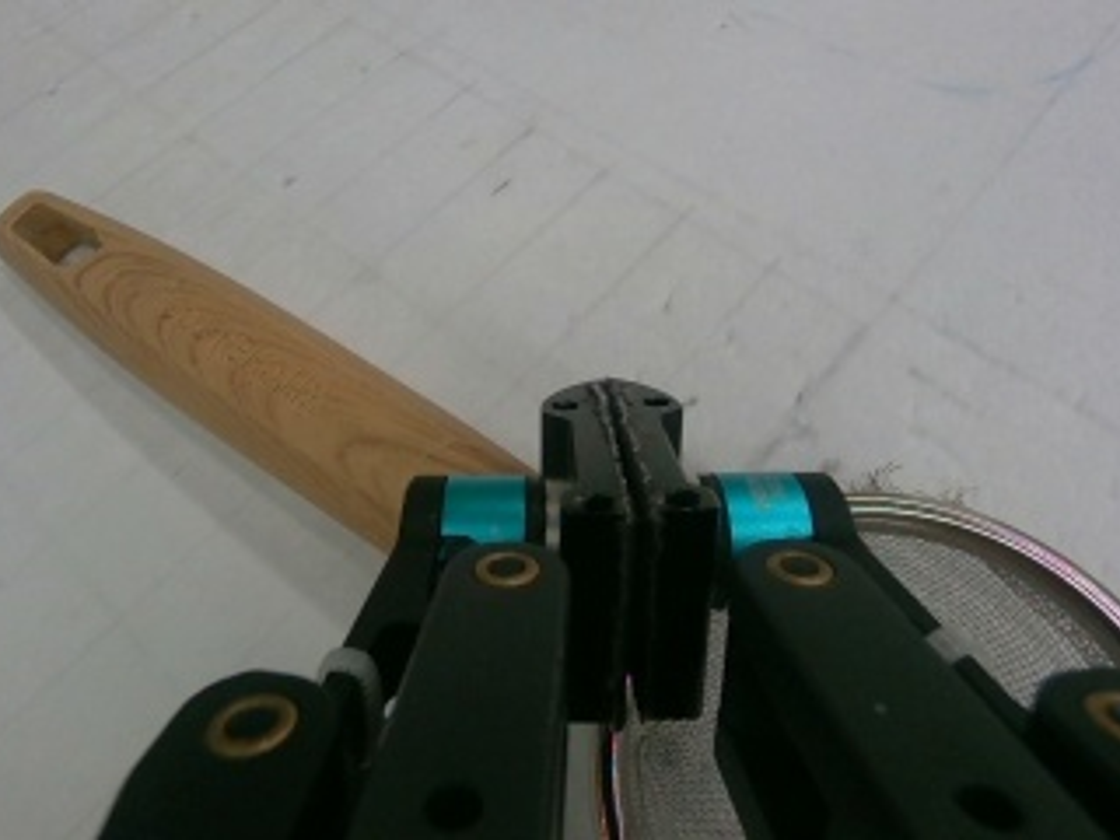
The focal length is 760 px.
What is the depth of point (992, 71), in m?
0.16
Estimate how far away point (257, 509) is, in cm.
12.4
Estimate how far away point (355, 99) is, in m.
0.17
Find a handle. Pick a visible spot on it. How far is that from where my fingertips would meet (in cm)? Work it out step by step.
Where the fingertips would meet: pixel (583, 478), depth: about 11.2 cm
Handle: pixel (292, 397), depth: about 12.4 cm
Ahead = object depth - fingertip depth = 12.4 - 11.2 = 1.2 cm
Right of the fingertips: about -4.6 cm
Down from the fingertips: about -1.2 cm
Total distance = sqrt(ahead^2 + right^2 + down^2) = sqrt(1.2^2 + (-4.6)^2 + (-1.2)^2) = 4.9 cm
